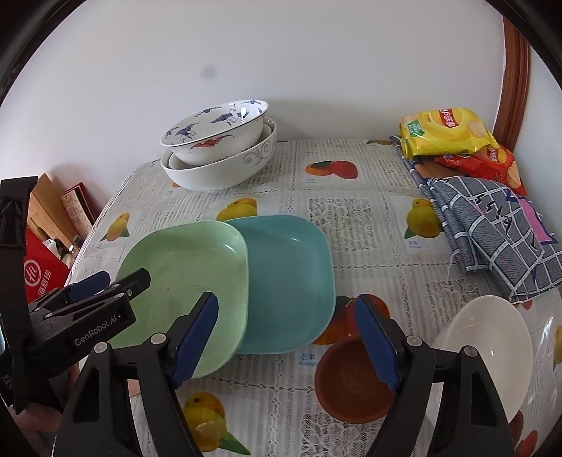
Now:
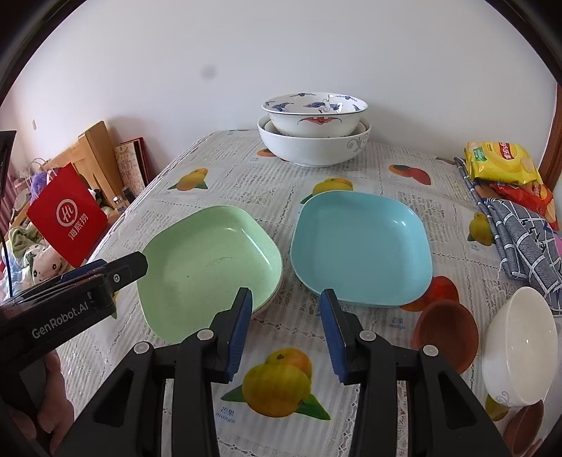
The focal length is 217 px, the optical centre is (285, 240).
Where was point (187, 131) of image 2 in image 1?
[117, 169]
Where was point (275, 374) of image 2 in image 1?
[196, 415]
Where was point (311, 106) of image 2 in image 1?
[218, 120]
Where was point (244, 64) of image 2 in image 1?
[151, 92]
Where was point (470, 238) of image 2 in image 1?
[408, 234]
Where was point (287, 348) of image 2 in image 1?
[200, 392]
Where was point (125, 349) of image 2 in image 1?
hidden
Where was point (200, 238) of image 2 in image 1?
hidden
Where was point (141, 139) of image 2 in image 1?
[81, 184]
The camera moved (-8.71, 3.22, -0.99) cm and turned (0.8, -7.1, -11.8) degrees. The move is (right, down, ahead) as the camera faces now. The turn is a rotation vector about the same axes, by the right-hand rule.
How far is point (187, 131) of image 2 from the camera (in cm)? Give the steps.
In image 1: (117, 169)
Lens distortion: too large to triangulate
Depth ≈ 52.8 cm
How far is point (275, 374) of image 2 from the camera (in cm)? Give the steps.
In image 1: (196, 415)
Lens distortion: too large to triangulate
Depth ≈ 15.4 cm
